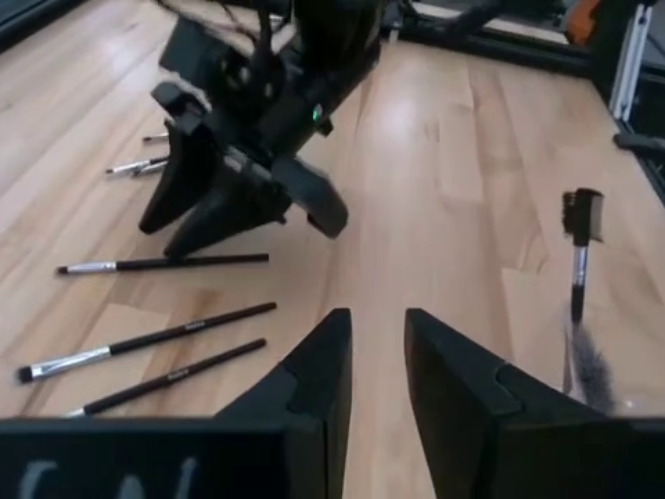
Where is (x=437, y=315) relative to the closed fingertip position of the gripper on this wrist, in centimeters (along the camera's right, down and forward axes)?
(6.5, 2.8, 21.9)

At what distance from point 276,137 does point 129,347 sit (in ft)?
0.524

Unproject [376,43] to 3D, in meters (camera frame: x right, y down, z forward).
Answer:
(0.031, -0.145, 0.315)

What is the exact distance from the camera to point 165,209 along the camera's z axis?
0.324m

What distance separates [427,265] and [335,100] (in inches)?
5.75

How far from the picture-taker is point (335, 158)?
0.444m

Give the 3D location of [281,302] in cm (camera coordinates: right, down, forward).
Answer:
(-3.5, 3.7, 31.6)

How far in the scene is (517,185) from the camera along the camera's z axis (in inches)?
18.08

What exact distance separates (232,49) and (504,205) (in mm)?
296

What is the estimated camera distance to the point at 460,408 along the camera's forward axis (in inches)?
2.72

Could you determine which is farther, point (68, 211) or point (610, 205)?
point (610, 205)

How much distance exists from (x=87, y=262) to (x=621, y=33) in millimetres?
725

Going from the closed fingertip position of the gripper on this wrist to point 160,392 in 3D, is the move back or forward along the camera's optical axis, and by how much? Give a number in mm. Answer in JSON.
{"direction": "forward", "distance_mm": 150}

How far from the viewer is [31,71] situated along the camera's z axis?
18.71 inches

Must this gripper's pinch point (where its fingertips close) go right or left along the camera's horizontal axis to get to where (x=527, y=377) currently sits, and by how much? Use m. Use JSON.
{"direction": "right", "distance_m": 0.019}

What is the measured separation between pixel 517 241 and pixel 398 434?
21.9 cm

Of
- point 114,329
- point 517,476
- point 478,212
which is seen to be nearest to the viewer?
point 517,476

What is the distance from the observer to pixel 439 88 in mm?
589

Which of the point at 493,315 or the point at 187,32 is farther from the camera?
the point at 493,315

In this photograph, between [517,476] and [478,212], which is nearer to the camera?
[517,476]

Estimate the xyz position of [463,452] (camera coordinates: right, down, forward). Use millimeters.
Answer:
(20, 31, 69)

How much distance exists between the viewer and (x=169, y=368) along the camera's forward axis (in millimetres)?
271

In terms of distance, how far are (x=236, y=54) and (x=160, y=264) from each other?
15.4 cm

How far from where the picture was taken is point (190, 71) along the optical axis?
0.252 m

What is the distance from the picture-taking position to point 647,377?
1.036 ft

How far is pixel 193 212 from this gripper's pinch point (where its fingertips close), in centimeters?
21.6

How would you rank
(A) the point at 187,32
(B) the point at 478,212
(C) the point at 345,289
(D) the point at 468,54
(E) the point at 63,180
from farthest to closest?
(D) the point at 468,54, (B) the point at 478,212, (E) the point at 63,180, (C) the point at 345,289, (A) the point at 187,32
